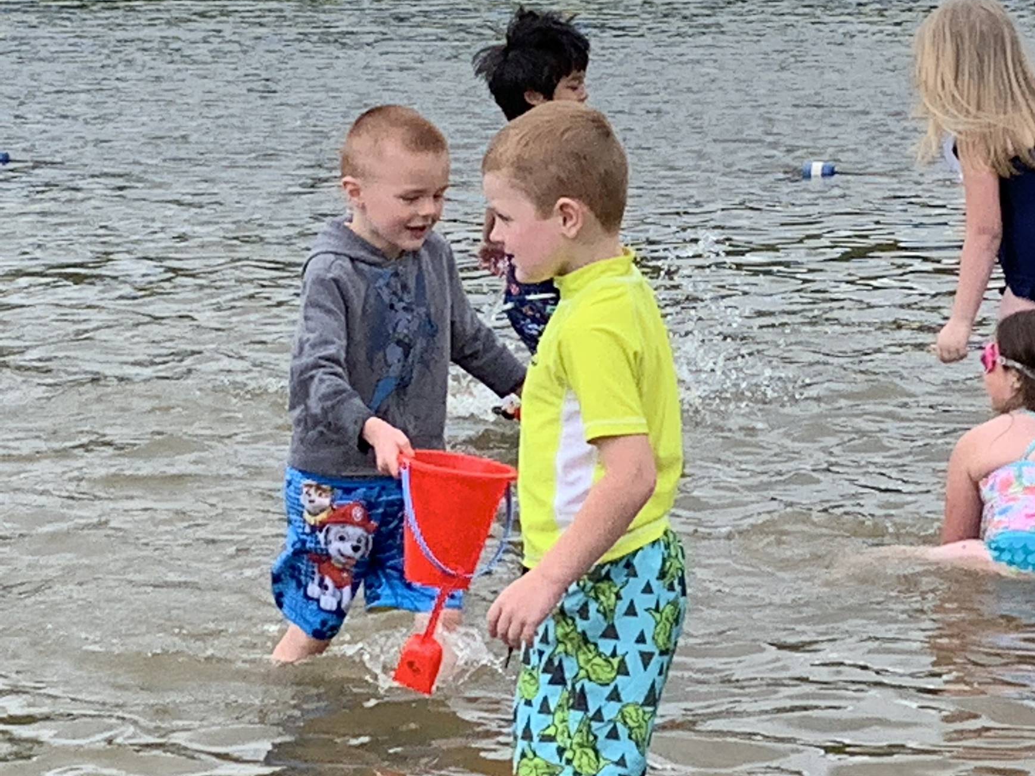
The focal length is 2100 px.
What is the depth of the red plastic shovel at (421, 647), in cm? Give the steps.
Opposite edges: (443, 588), (412, 690)
Physical size ≈ 21.6 cm
Size in the image = √((443 − 412)² + (690 − 588)²) = 107 px
Distance from the camera = focal length × physical size ÷ size in the image = 2100 × 21.6 ÷ 107 = 423.9 cm
